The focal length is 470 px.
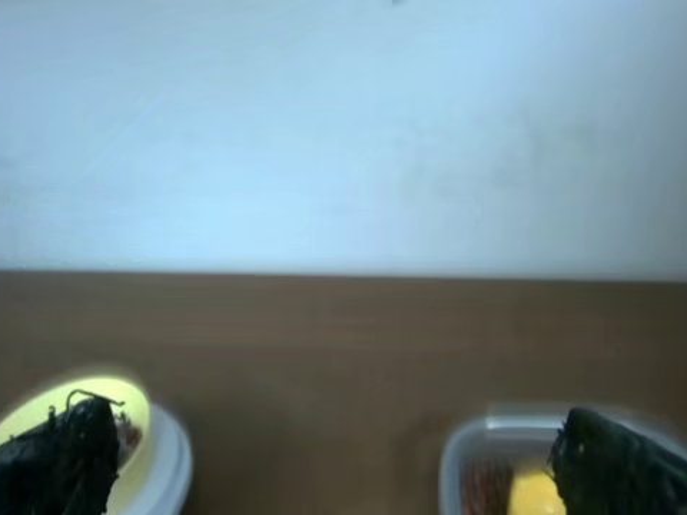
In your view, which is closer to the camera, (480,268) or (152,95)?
(152,95)

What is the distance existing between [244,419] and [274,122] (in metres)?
0.33

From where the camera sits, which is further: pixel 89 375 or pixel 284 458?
pixel 89 375

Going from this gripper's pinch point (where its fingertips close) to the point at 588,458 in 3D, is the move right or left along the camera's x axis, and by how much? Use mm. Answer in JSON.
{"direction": "right", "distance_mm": 45}

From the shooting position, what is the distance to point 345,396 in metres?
0.44

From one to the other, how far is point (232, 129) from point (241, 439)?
0.35 m

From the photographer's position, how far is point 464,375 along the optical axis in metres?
0.45

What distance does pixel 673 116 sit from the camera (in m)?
0.48

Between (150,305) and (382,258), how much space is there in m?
0.30

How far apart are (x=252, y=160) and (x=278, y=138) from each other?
0.05 m

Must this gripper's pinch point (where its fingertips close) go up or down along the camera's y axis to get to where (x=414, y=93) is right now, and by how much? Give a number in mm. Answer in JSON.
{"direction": "up", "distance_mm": 212}

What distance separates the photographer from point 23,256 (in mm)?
691

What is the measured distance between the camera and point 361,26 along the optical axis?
1.554ft

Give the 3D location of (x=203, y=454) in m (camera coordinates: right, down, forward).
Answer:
(-0.120, 0.170, 0.399)

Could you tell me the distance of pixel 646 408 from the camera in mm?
403

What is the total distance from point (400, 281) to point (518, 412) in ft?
0.89

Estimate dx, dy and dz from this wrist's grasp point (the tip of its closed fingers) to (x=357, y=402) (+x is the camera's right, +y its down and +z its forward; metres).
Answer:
(0.013, 0.101, 0.340)

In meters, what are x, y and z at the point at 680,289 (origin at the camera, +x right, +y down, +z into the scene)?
(0.390, 0.037, 0.533)

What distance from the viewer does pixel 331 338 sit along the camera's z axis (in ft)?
1.68

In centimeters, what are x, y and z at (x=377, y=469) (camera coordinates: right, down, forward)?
(2.7, 17.2, 37.5)

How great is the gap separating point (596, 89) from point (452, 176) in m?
0.17

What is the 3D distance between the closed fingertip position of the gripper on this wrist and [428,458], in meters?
0.32

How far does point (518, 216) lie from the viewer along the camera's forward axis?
1.836 ft

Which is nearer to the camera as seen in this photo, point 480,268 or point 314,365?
point 314,365

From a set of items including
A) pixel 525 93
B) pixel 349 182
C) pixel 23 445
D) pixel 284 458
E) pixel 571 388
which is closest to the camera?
pixel 23 445

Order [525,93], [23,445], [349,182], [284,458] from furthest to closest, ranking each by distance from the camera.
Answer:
[349,182] → [525,93] → [284,458] → [23,445]

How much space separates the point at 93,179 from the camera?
61.4 cm
